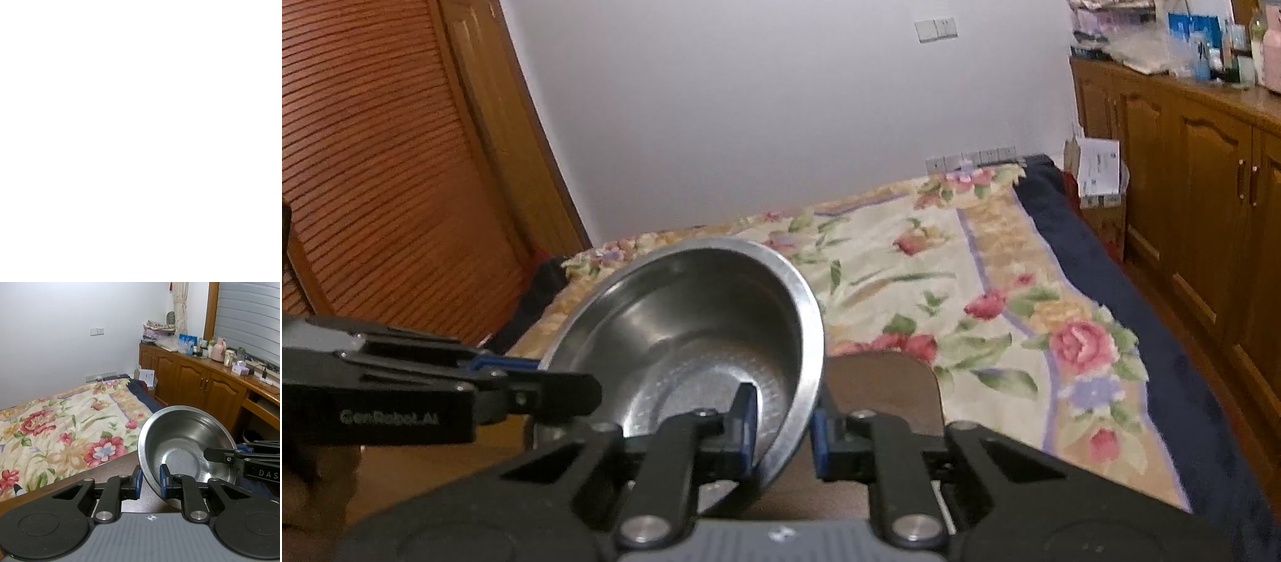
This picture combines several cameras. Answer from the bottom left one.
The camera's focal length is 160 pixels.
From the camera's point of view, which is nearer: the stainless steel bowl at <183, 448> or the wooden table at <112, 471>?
the stainless steel bowl

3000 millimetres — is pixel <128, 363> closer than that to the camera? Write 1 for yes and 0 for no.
1

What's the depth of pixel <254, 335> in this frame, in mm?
approximately 1025 millimetres

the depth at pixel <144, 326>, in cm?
approximately 177.3 centimetres

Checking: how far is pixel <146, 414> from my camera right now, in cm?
approximately 92.3 centimetres

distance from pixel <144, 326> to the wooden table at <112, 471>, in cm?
approximately 198.5 centimetres

